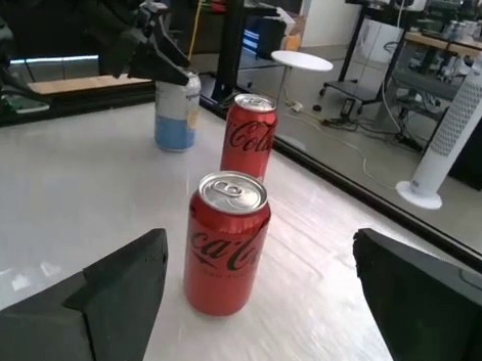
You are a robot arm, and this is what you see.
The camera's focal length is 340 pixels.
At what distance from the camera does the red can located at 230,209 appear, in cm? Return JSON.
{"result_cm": 24.5}
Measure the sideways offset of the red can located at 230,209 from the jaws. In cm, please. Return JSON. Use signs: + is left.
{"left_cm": 1.2}
